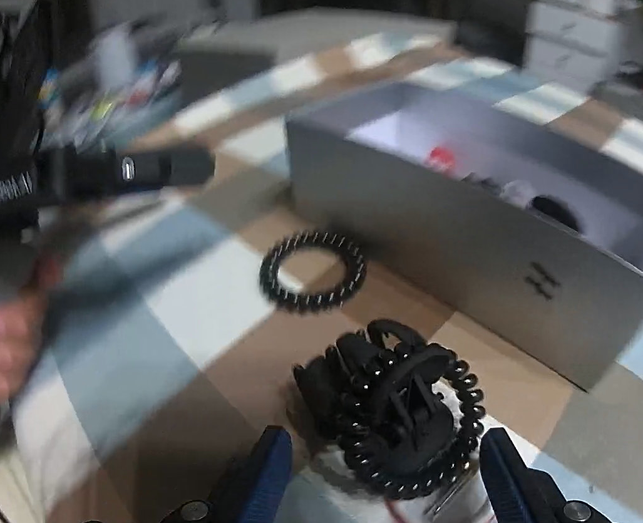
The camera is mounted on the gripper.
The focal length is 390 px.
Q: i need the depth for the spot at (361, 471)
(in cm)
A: 10.1 centimetres
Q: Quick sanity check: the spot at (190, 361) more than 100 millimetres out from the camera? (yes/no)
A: Yes
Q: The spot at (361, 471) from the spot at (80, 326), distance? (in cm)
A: 17.5 centimetres
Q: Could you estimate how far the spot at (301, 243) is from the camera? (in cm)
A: 20.3 centimetres
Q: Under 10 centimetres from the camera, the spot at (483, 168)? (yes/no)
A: No
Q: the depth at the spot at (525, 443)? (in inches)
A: 4.6 inches
